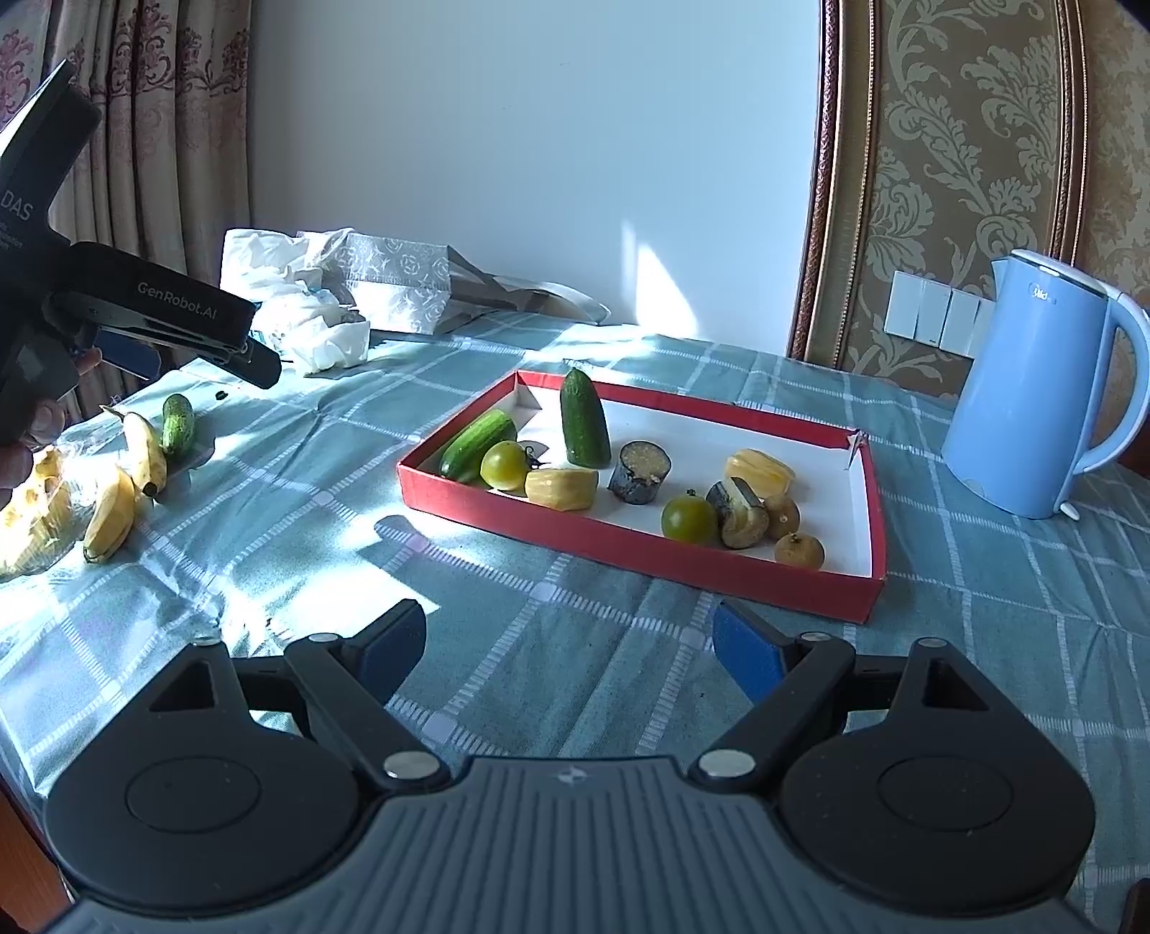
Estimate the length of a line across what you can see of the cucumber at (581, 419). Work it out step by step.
Actual size ≈ 3.2 cm
Edge pixels: (561, 423), (604, 415)
Size in pixels = √((604 - 561)² + (423 - 415)²) = 44 px
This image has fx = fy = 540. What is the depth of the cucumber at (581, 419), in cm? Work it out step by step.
Distance from the camera = focal length × actual size / size in pixels = 540 × 3.2 / 44 = 39.3 cm
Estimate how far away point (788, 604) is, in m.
0.286
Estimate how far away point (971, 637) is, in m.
0.261
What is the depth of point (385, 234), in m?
0.973
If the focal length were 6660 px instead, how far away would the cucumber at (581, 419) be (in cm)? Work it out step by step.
Distance from the camera = focal length × actual size / size in pixels = 6660 × 3.2 / 44 = 484.4 cm
